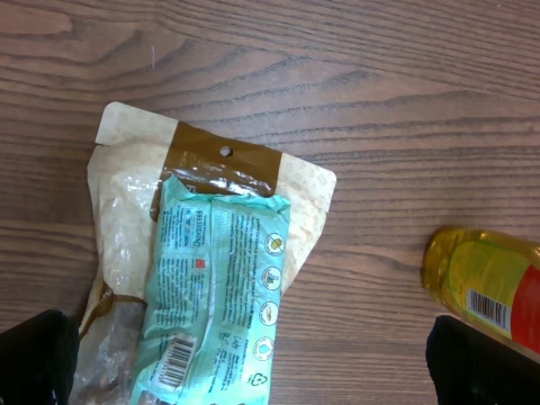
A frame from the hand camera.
Operator: If the teal packet at (205, 358) stays put and the yellow bottle at (502, 281) is nudged so they separate, which way is the yellow bottle at (502, 281) nudged, left or right, as the camera sees it?
Robot: right
Operator: To shrink the gap between the teal packet at (205, 358) and the yellow bottle at (502, 281), which way in the picture should the teal packet at (205, 358) be slid, right or left?
Robot: right
